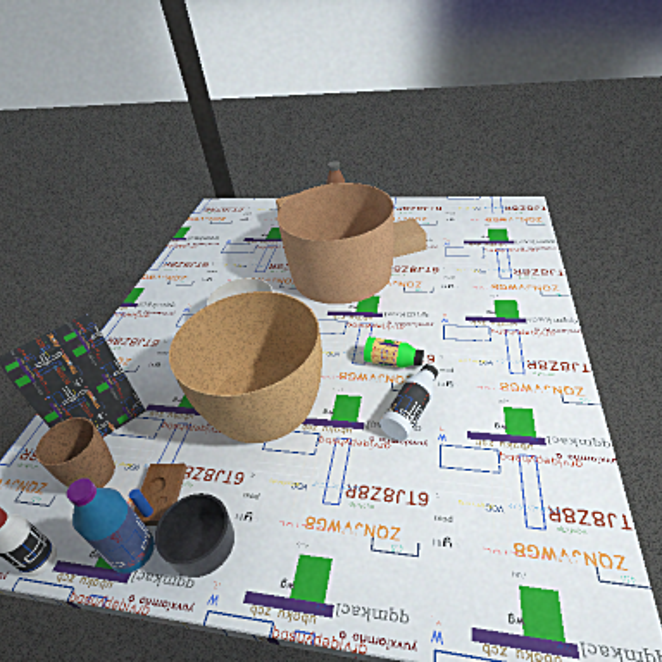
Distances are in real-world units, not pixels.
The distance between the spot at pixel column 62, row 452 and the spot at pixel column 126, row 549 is 23.5 centimetres.
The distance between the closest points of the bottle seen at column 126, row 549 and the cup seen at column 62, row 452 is 9.3 centimetres.
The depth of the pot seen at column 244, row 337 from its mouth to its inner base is 14.8 centimetres.
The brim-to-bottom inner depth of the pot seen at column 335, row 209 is 16.3 centimetres.
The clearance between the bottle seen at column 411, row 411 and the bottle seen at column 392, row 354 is 1.0 centimetres.
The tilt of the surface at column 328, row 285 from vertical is 4°.
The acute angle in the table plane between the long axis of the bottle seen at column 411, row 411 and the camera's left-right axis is 57°.
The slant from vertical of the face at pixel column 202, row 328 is 3°.
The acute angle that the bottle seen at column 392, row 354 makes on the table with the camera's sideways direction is 20°.
